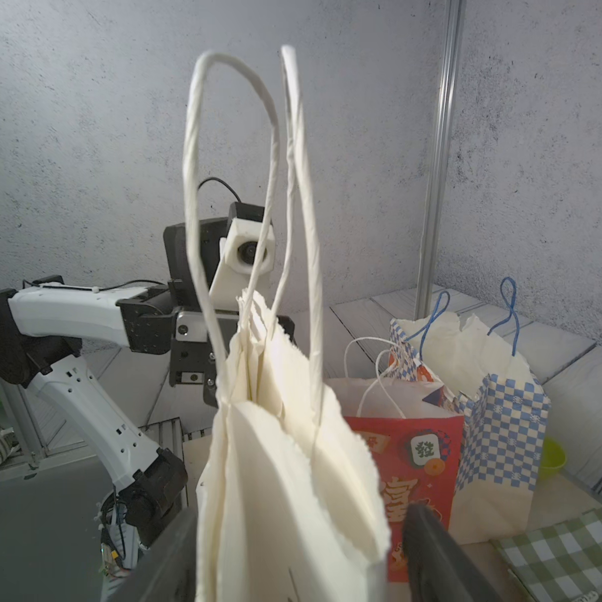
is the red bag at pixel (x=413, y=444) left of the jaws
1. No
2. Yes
1
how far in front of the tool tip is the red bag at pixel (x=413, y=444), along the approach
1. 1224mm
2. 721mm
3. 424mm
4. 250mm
4
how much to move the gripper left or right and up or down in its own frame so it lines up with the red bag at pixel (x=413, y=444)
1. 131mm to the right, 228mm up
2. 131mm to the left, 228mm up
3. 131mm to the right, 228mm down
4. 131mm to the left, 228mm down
3
